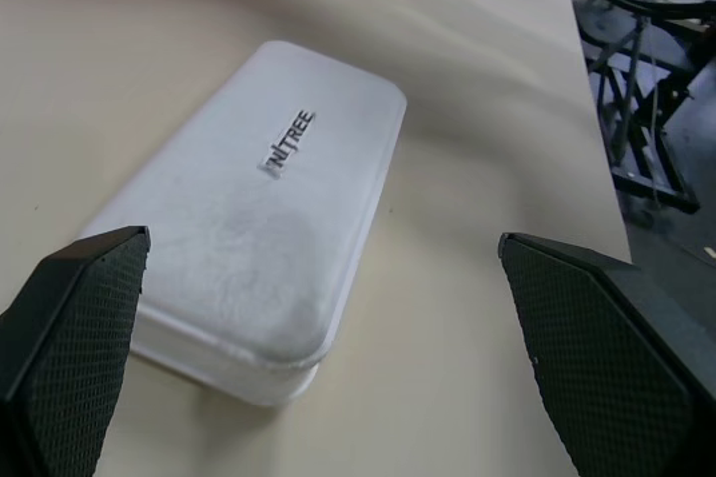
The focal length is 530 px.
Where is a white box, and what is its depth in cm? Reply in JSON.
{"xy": [257, 199], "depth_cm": 17.9}
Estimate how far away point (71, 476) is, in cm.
6.7
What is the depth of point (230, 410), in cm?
15.1
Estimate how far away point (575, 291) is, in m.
0.078
